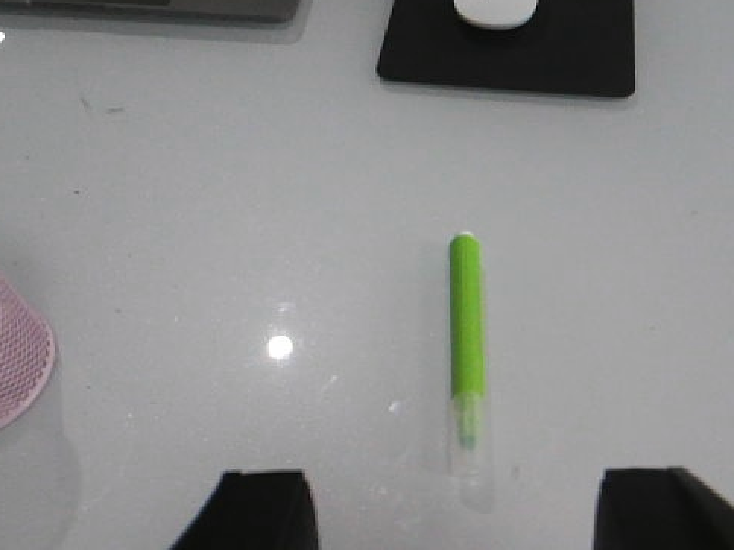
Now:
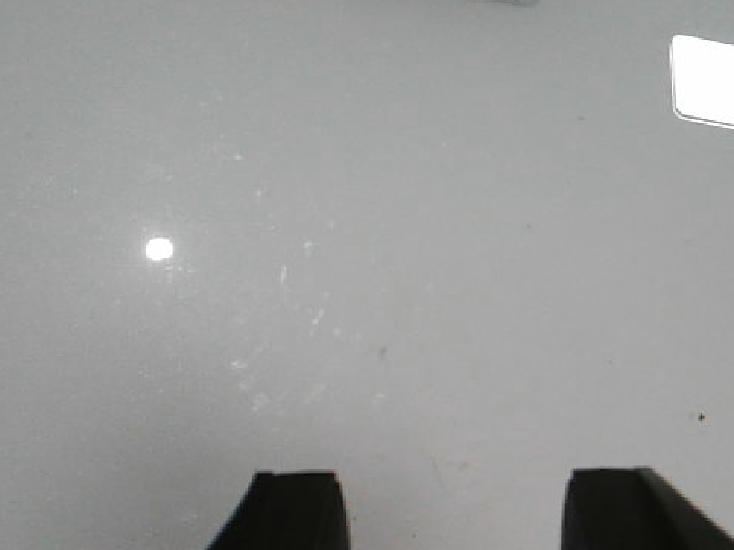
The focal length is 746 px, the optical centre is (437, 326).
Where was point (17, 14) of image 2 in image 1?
[155, 176]
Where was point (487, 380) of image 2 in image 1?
hidden
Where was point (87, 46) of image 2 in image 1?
[217, 196]
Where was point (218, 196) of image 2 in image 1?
[345, 317]
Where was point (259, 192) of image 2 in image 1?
[381, 308]
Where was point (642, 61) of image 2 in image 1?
out of view
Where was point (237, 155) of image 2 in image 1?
[358, 276]
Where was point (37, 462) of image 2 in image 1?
out of view
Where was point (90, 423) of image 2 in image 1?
out of view
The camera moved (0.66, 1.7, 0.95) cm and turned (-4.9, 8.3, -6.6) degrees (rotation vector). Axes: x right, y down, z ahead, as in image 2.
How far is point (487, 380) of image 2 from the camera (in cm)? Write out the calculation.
In image 1: hidden, so can't triangulate
Depth ~ 34.1 cm
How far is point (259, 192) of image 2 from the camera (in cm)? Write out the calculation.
In image 1: (381, 308)
Lens distortion: small
Without the rotation = (381, 308) rotated by (4.9, -8.3, 6.6) degrees = (276, 230)
Parallax in y = 230 - 192 = 38 px
Pixels from centre = 230 - 326 = -96 px
Depth = (focal length * move down - pixels from centre * move ahead) / parallax = (746 * 1.7 - (-96) * 0.95) / 38 = (1268.2 - (-91.2)) / 38 = 1359.4 / 38 = 35.8 cm
